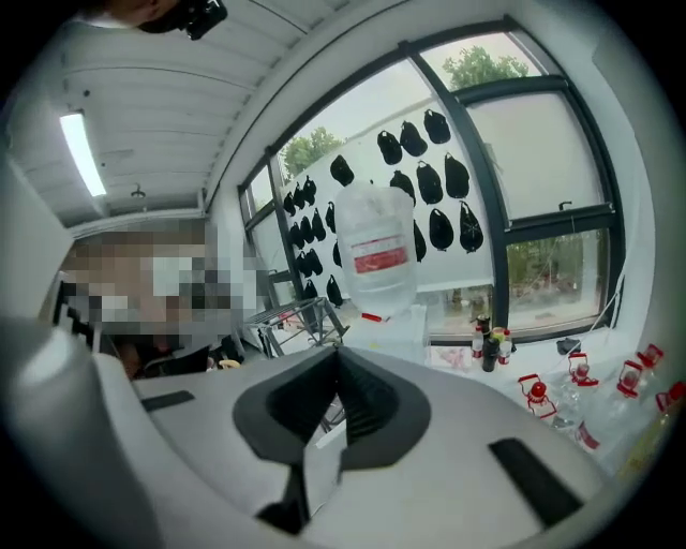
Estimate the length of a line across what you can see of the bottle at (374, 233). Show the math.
Actual size ≈ 44.8 cm
Endpoints: (372, 184), (380, 317)
Size in pixels = √((380 − 372)² + (317 − 184)²) = 133 px
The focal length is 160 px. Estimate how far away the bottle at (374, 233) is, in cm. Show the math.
Depth = focal length × actual size ÷ size in pixels = 160 × 44.8 ÷ 133 = 53.9 cm
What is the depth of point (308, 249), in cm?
154.0
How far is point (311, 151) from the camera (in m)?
1.279
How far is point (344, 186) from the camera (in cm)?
116.1
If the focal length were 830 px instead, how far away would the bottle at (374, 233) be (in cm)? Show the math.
Depth = focal length × actual size ÷ size in pixels = 830 × 44.8 ÷ 133 = 279.6 cm
